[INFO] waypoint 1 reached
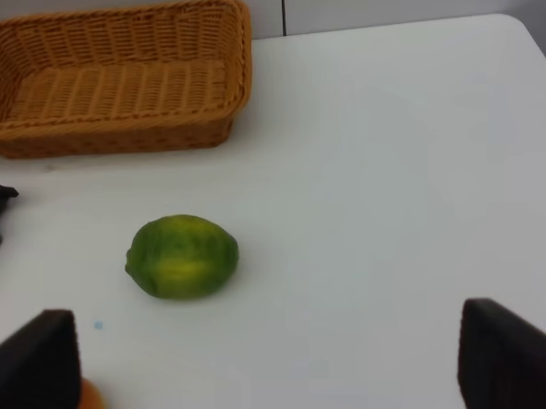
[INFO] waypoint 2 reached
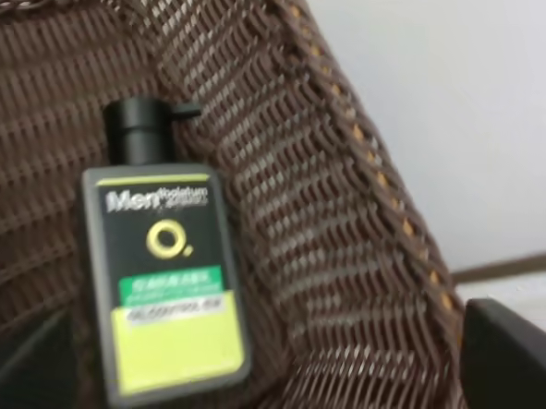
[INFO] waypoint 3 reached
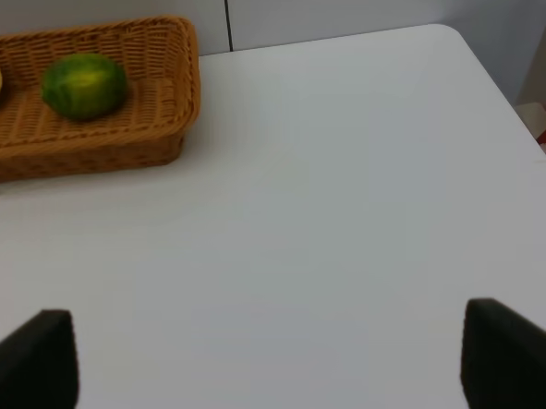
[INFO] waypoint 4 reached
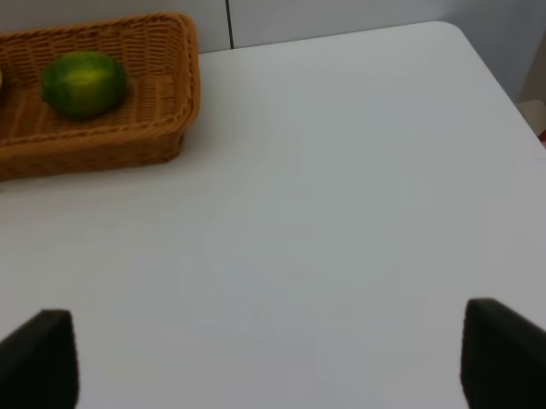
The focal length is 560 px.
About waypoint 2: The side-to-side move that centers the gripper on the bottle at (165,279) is 35 mm to the left.
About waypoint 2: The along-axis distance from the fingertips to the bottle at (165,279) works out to 100 mm.
